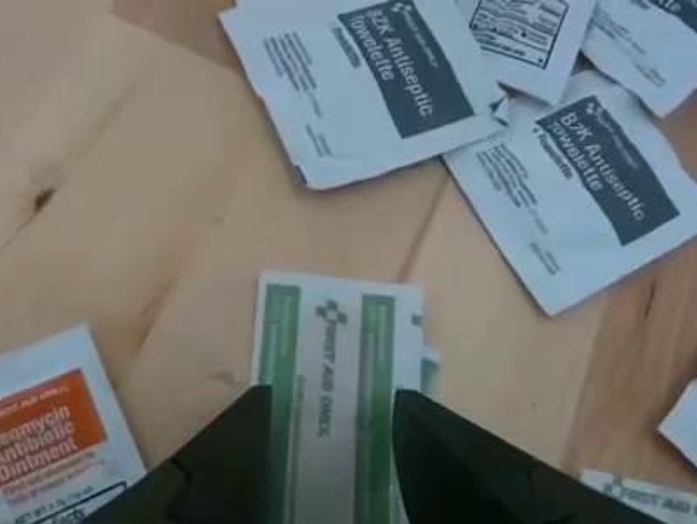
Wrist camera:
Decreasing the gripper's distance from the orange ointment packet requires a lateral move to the left.
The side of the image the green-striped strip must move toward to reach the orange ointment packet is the left.
